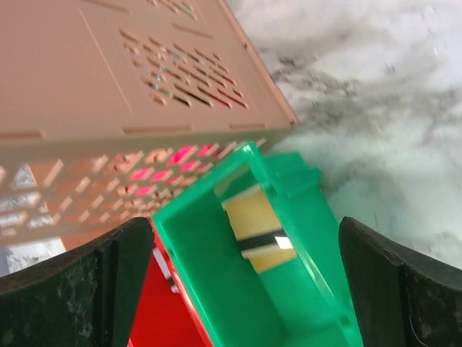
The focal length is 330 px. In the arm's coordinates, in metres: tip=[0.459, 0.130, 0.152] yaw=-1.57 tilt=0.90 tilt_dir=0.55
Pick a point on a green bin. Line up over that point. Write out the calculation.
Green bin: at (190, 255)
Spot straight below the gripper: (341, 185)
Error right in the picture: about -0.102 m
Error up in the picture: about -0.057 m
Picture right, in the arm's axes = (cos(yaw), sin(yaw)) = (cos(-1.57), sin(-1.57)) = (0.001, -1.000)
Picture up, in the arm's axes = (-sin(yaw), cos(yaw)) = (1.000, 0.001)
Move = error right * picture right + error up * picture up = -0.102 * (0.001, -1.000) + (-0.057) * (1.000, 0.001) = (-0.057, 0.102) m
Goal = tip + move = (0.459, 0.130) + (-0.057, 0.102) = (0.402, 0.232) m
Length of the move = sqrt((-0.057)^2 + 0.102^2) = 0.117 m
Lined up before moving (within 0.02 m)? 0.117 >= 0.02, so no
